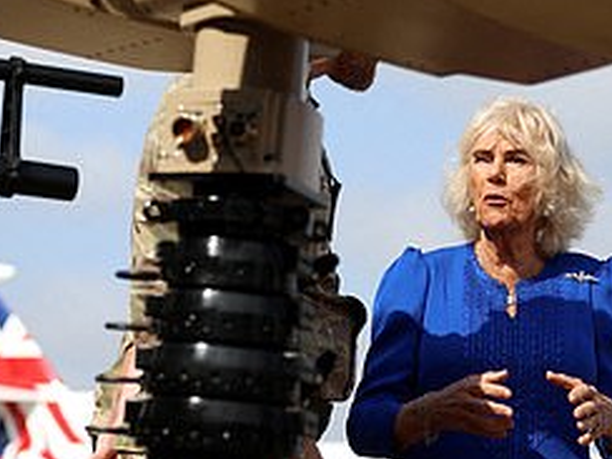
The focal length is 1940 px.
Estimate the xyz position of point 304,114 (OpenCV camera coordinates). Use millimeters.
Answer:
(-2, -143, 2403)

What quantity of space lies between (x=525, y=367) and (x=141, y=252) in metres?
0.81

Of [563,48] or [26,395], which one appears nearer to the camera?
[563,48]

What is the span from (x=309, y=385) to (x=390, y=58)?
462mm

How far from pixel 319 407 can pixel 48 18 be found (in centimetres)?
109

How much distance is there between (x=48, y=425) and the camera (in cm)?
3175

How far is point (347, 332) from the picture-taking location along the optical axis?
144 inches

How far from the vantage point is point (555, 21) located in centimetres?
228

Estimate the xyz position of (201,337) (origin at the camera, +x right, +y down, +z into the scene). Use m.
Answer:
(-0.12, 0.13, 2.27)

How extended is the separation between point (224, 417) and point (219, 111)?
0.37 meters

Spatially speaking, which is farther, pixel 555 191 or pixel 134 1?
pixel 555 191

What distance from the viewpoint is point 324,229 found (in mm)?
2731

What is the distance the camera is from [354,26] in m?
2.41

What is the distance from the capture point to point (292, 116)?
7.79 feet

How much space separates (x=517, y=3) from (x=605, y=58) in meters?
0.20

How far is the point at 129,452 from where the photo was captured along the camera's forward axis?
3.11 metres

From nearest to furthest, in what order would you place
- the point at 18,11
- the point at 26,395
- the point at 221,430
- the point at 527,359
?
the point at 221,430, the point at 18,11, the point at 527,359, the point at 26,395

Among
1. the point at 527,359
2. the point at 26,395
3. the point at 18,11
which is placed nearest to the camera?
the point at 18,11

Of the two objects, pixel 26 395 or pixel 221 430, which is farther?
pixel 26 395

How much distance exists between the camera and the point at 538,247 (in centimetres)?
408

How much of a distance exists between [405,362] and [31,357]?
3009 cm

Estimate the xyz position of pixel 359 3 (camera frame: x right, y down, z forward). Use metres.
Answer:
(0.07, -0.27, 2.34)

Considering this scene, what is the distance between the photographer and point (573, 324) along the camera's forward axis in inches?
155
